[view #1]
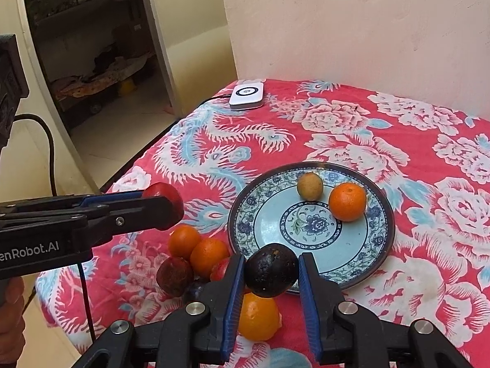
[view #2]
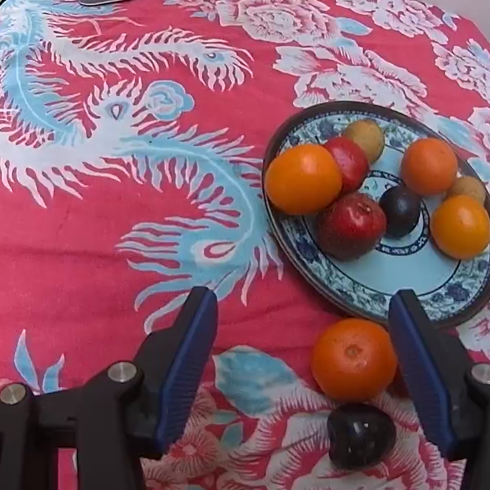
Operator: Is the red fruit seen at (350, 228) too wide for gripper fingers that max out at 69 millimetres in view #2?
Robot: No
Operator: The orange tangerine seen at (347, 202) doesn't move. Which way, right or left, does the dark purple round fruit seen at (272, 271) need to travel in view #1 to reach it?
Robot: Right
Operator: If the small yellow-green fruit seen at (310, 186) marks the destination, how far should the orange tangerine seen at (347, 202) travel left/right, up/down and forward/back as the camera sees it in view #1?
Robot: Left 29 millimetres, up 14 millimetres, forward 28 millimetres
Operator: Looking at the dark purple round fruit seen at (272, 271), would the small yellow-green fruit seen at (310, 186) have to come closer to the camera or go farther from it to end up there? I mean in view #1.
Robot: Closer
